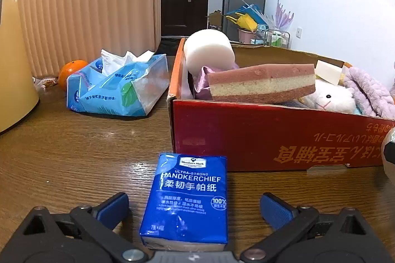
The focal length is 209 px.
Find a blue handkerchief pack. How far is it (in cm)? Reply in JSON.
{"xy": [187, 200], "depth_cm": 13.0}
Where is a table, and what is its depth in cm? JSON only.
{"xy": [57, 158], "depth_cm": 19.2}
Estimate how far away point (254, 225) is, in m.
0.144
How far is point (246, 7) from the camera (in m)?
2.106
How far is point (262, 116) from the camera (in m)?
0.145
